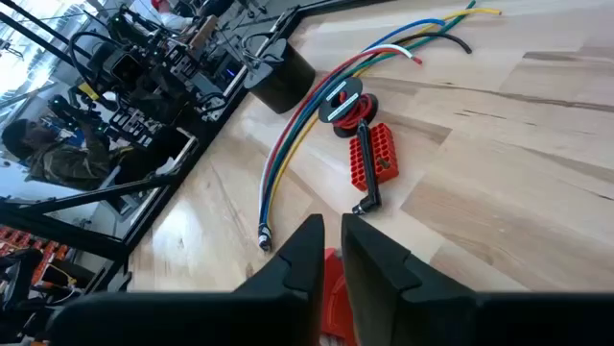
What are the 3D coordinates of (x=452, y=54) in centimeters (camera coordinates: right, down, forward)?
(15.7, -12.4, 32.9)

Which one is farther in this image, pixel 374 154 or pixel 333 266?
pixel 374 154

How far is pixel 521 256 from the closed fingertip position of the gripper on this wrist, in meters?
0.156

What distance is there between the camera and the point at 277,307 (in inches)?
1.34

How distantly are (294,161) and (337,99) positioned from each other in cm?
10.9

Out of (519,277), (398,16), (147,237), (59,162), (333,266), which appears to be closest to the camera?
(519,277)

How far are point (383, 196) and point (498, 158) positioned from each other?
102 mm

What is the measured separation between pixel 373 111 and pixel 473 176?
0.150m

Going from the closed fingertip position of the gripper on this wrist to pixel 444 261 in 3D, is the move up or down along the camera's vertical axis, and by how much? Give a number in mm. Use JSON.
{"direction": "down", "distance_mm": 48}

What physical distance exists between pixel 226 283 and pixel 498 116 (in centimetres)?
35.9

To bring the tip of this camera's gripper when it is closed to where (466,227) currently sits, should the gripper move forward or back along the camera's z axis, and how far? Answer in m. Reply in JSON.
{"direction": "forward", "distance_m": 0.118}

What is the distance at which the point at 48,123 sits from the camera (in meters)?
2.254

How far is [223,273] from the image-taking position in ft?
1.396

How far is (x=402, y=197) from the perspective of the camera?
28.1 cm

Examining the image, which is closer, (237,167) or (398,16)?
(398,16)

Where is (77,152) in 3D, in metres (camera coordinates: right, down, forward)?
(-1.667, -0.133, 2.239)

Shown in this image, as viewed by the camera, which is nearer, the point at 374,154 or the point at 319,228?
the point at 319,228

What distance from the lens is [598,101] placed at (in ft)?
0.684

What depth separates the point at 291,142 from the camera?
1.555ft

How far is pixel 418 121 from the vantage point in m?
0.314

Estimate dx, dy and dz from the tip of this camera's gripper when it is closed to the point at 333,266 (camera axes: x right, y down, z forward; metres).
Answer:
(0.010, 0.054, 0.126)

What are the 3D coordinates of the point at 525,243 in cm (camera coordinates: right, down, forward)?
(14.0, 4.7, 19.6)

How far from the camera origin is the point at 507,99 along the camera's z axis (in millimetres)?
256

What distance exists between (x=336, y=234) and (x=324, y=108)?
0.529 feet

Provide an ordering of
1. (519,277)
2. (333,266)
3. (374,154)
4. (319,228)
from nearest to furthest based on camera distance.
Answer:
(319,228) < (519,277) < (333,266) < (374,154)

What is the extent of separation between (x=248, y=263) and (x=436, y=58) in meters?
0.331

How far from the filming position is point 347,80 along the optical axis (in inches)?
15.12
